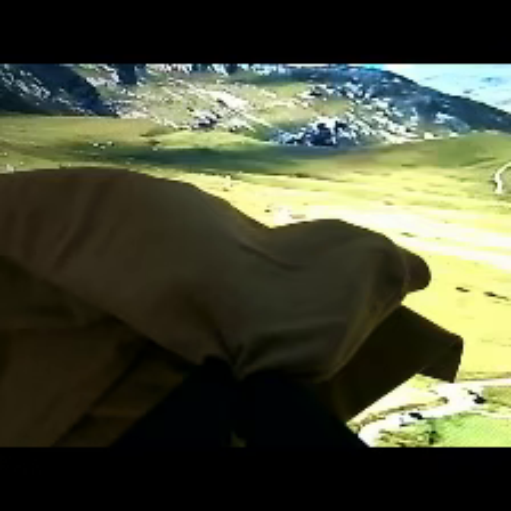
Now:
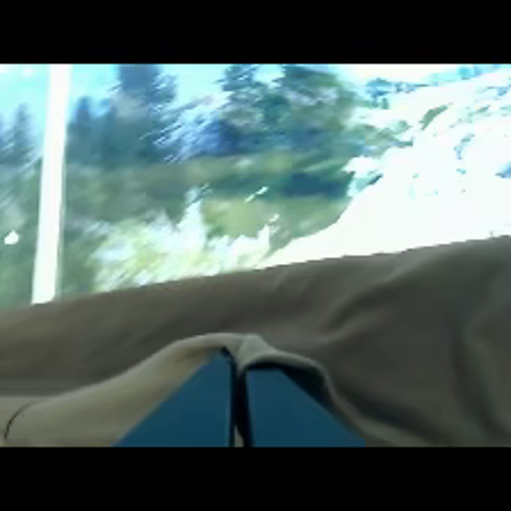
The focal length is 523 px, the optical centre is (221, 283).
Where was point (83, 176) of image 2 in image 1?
out of view
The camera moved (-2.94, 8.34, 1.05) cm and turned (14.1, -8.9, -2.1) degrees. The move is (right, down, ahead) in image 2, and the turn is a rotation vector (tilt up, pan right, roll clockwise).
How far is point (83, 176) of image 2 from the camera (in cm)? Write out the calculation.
Same point in image 1: out of view, so can't triangulate
Depth ≈ 53.1 cm
